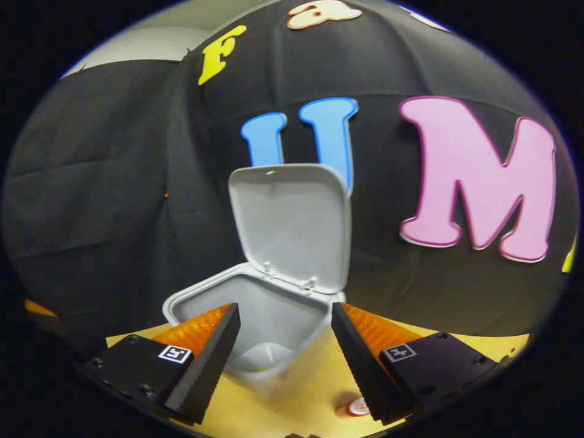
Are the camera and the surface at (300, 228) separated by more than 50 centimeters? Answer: no
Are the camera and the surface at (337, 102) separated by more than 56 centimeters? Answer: no
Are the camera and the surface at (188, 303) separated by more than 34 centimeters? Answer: no
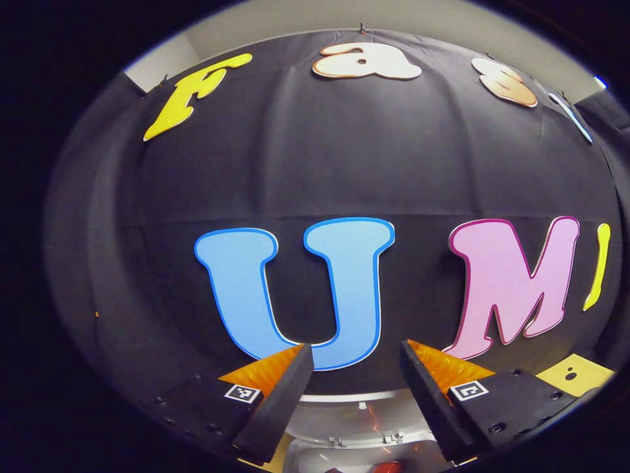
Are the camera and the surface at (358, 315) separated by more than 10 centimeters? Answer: yes
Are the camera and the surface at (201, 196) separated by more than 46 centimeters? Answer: no
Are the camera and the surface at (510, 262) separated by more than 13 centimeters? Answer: yes
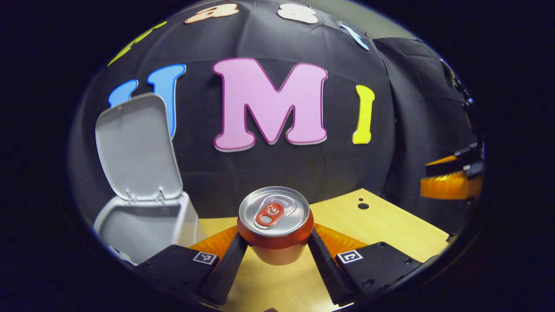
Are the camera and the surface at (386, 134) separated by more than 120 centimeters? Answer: no
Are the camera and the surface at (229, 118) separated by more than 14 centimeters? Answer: yes
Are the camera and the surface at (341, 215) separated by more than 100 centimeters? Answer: no
